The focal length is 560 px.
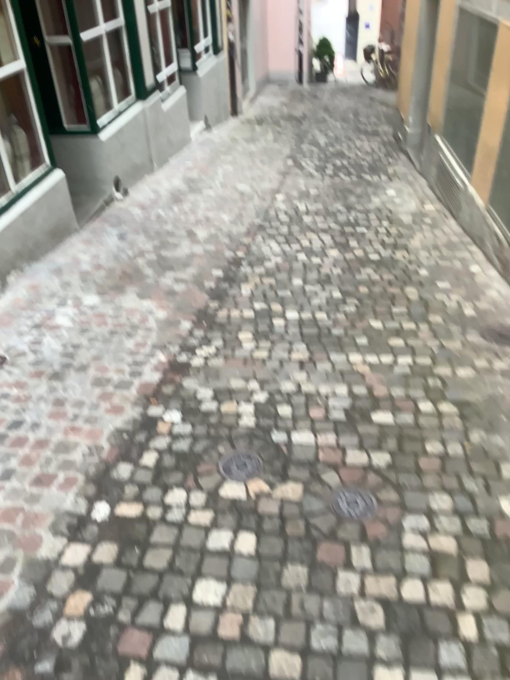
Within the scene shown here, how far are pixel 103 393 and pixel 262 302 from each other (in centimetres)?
130

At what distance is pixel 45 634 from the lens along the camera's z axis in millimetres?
1726

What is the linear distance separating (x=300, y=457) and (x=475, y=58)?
3.81 metres

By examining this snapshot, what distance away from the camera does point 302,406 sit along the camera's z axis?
269cm

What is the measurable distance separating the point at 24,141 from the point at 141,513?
3294mm

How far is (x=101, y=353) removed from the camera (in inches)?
122

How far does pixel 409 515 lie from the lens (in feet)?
6.84

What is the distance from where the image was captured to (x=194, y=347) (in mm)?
3178

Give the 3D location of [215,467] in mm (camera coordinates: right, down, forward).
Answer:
(-162, 562, 2354)

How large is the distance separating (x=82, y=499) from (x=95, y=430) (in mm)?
415

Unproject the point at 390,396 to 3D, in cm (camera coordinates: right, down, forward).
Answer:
(66, 31, 275)

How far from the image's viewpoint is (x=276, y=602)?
175cm

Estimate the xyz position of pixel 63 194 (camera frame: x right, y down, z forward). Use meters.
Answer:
(-1.56, -1.13, 4.62)

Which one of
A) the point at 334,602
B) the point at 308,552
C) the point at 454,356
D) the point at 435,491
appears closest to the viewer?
the point at 334,602

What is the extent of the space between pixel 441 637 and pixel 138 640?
91cm

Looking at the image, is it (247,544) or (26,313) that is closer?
(247,544)

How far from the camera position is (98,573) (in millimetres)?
1901

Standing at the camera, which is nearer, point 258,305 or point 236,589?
point 236,589

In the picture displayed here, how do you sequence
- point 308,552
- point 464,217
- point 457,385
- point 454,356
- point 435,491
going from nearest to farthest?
1. point 308,552
2. point 435,491
3. point 457,385
4. point 454,356
5. point 464,217

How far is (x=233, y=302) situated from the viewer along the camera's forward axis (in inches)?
146

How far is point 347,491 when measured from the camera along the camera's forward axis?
2.20m

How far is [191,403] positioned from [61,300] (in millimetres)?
1408

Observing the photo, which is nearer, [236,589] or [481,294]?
[236,589]
